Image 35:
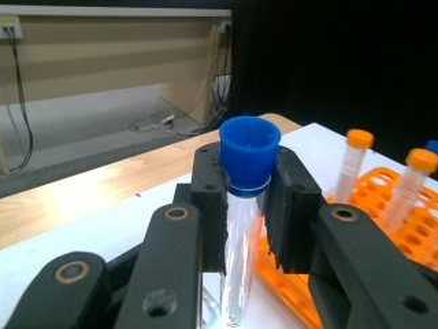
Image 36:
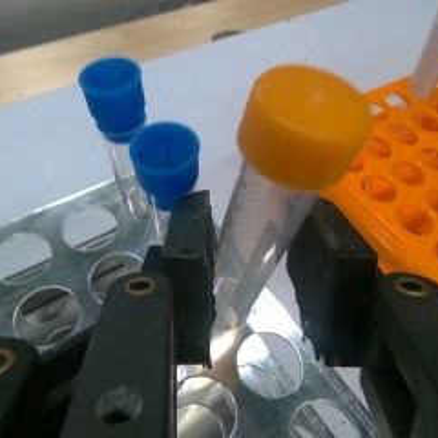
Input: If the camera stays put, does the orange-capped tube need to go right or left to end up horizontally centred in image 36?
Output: Left
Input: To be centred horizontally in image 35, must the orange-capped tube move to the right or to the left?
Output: Left
